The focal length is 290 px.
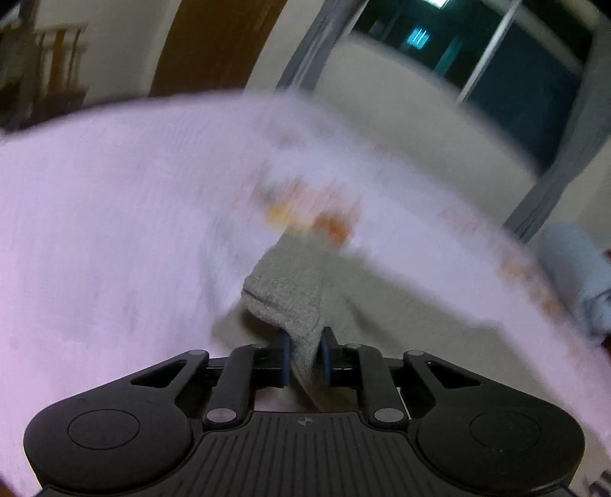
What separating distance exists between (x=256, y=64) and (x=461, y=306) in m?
1.772

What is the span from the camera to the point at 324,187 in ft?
1.495

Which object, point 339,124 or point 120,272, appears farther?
point 339,124

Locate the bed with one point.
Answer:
(96, 229)

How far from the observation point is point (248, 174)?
37.2 cm

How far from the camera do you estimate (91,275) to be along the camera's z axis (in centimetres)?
15.9

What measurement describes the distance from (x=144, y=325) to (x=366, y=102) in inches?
66.80

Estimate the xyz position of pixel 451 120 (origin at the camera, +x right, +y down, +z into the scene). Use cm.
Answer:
(86.7, -86.3, 138.4)

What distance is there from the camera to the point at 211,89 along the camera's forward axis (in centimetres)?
158.0

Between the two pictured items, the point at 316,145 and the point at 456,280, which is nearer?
the point at 456,280

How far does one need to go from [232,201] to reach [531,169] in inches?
77.08

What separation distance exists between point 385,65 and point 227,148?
1.474 meters

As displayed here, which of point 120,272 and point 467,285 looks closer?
point 120,272

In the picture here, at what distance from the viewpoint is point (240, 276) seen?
22.9 centimetres

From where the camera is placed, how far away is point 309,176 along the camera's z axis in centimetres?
46.4

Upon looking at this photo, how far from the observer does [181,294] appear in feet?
0.619

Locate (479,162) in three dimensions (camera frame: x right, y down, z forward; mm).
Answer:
(1073, -636, 1450)

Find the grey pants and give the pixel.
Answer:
(294, 302)

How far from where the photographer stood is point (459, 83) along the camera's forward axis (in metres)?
1.282
